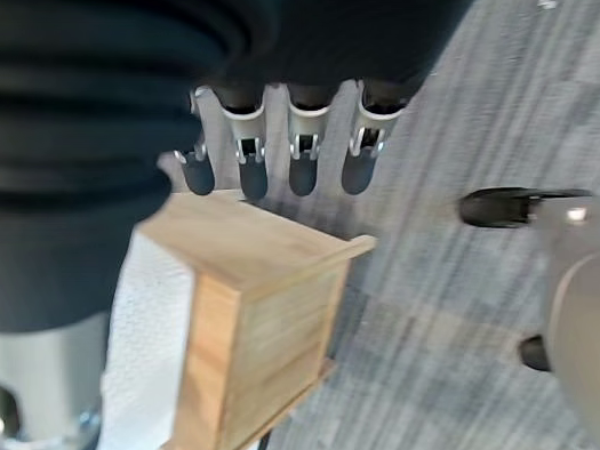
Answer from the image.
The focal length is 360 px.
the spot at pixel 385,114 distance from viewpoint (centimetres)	14
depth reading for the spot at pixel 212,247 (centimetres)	45
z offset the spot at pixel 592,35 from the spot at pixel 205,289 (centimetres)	15
